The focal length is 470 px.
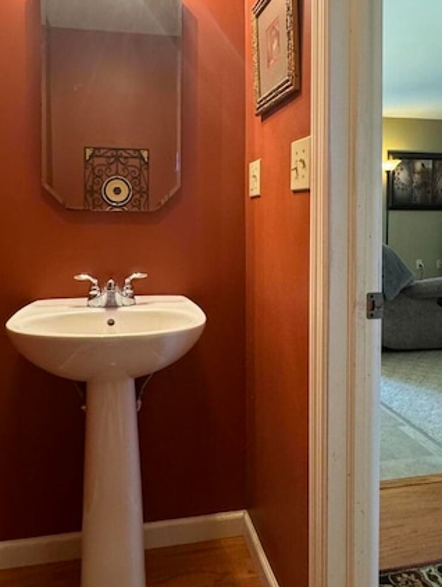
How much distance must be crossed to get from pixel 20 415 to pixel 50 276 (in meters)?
0.46

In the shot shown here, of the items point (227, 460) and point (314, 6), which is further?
point (227, 460)

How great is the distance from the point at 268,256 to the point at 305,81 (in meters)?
0.52

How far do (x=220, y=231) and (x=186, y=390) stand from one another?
570 millimetres

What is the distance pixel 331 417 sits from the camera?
1.03m

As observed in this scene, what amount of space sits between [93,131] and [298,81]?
29.2 inches

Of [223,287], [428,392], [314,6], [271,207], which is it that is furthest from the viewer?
[428,392]

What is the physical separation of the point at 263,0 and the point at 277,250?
2.37 feet

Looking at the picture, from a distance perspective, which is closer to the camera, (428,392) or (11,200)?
(11,200)

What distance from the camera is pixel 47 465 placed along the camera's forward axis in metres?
1.65

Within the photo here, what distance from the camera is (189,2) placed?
1.48 m

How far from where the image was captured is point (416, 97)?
4818 millimetres

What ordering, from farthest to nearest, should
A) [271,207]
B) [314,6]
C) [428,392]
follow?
[428,392] → [271,207] → [314,6]

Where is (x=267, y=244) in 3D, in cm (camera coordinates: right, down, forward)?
(14, -16, 140)

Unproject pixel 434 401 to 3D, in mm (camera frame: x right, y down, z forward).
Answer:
(1318, 639, 3045)

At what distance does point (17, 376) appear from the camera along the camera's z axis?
1.58 meters

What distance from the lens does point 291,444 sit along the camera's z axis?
1.28m

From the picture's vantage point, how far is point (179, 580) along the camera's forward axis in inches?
63.2

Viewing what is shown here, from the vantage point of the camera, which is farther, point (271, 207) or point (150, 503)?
point (150, 503)

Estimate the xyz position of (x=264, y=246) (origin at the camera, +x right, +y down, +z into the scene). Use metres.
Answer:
(0.13, -0.15, 1.43)

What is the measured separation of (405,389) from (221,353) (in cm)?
203

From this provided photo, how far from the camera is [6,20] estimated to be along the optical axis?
1.39m

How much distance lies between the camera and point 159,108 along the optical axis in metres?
1.52
